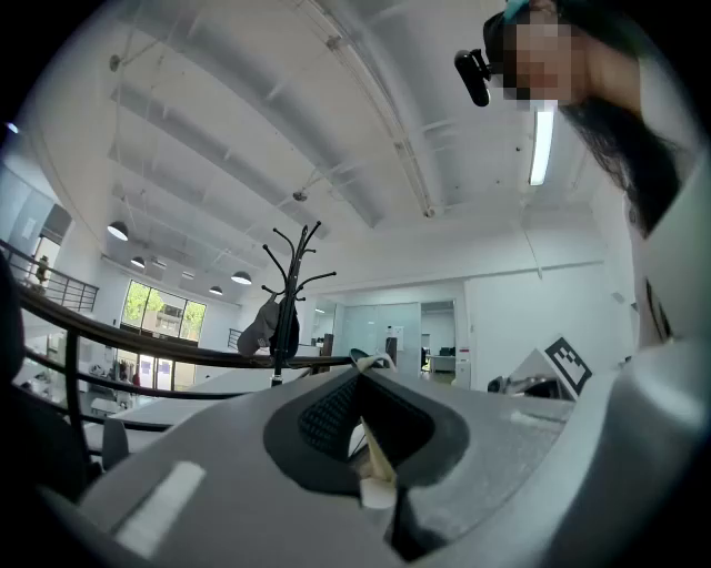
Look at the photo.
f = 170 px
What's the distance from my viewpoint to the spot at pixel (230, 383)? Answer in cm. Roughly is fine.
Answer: 164
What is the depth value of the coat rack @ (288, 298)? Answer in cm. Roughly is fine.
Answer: 73
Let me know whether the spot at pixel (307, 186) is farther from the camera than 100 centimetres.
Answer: yes
